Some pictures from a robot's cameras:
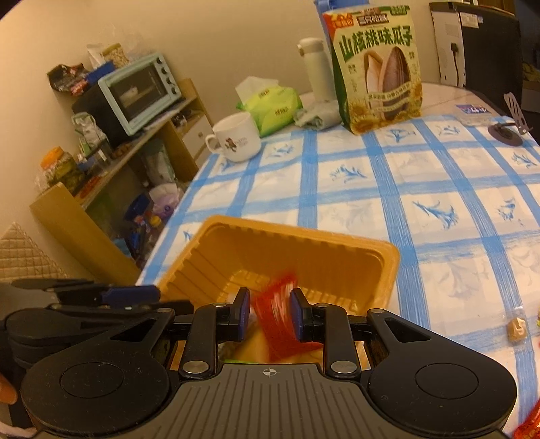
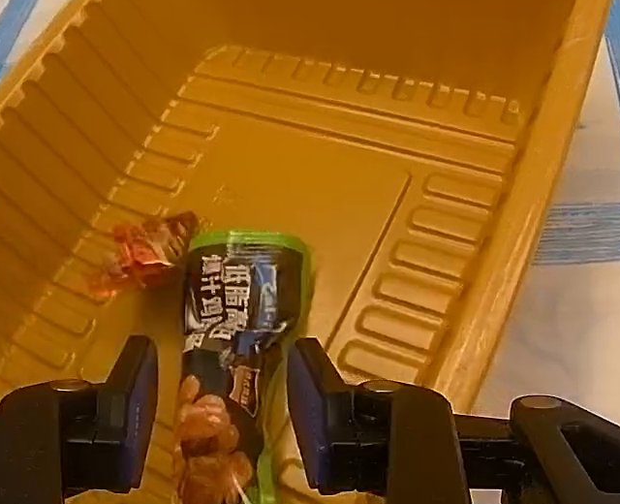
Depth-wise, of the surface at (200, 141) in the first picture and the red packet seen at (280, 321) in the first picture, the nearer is the red packet seen at (280, 321) in the first picture.
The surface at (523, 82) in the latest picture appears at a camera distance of 272 mm.
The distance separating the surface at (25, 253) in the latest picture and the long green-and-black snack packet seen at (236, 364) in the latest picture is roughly 111 mm.
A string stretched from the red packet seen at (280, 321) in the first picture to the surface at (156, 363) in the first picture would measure 81 mm.
